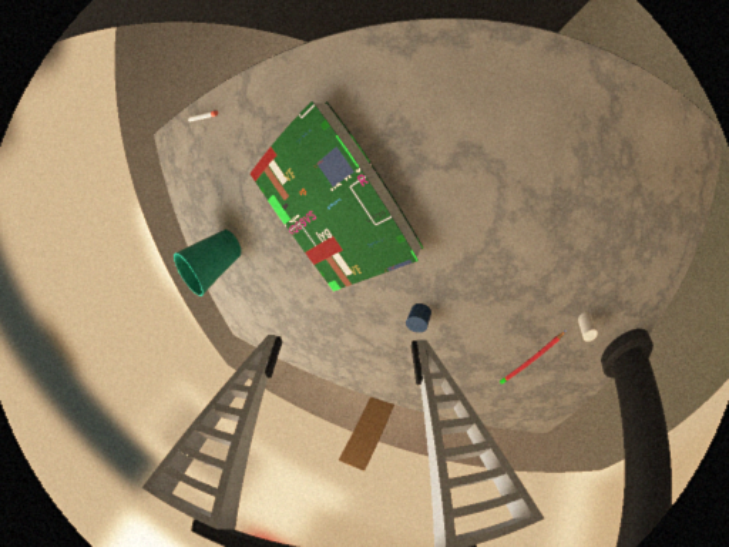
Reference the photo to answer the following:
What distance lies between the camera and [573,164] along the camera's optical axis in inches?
5.32

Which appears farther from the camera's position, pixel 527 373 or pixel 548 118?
pixel 527 373

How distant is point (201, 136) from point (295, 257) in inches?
10.40

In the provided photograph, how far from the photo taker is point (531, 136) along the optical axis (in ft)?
0.465

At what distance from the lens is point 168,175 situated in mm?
380

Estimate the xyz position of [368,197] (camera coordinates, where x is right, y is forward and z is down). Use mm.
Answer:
(3, 212, -70)

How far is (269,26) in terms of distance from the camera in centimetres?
43.8

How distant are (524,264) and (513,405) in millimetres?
305

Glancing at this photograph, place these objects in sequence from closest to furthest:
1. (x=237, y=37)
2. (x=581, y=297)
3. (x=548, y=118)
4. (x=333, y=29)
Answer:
1. (x=548, y=118)
2. (x=581, y=297)
3. (x=333, y=29)
4. (x=237, y=37)

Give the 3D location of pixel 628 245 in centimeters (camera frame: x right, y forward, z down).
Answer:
(26.9, 13.5, -2.8)

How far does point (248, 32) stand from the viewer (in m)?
0.760

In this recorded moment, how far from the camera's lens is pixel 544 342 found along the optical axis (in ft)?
0.797

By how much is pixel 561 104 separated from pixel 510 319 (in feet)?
0.779

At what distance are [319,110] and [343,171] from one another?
0.213ft

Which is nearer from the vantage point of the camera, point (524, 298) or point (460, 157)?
point (460, 157)

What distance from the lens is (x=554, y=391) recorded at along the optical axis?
27.8 cm

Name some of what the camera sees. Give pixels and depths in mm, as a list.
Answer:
- cup (207, 259): 322 mm
- cap (419, 318): 274 mm
- pencil (533, 358): 257 mm
- cylinder (587, 326): 181 mm
- book (335, 200): 228 mm

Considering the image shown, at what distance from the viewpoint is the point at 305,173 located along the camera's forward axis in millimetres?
223
